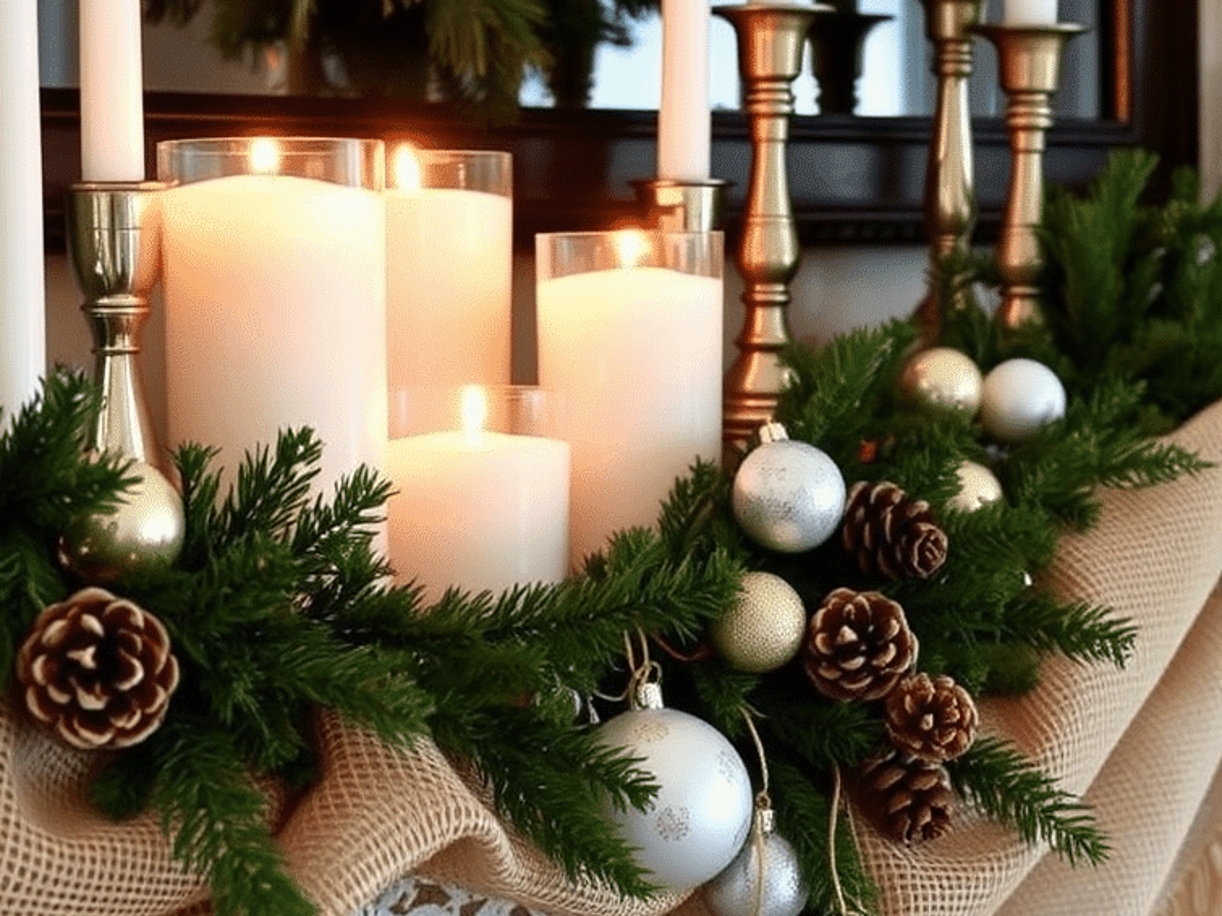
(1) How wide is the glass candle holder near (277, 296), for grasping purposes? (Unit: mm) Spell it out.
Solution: seventy-three millimetres
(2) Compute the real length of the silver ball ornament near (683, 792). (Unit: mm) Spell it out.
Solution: sixty-five millimetres
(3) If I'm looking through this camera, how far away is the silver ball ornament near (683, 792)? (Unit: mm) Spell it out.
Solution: one thousand one hundred twenty-six millimetres
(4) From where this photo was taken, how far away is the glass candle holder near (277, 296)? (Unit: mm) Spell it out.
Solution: one thousand one hundred thirty-three millimetres
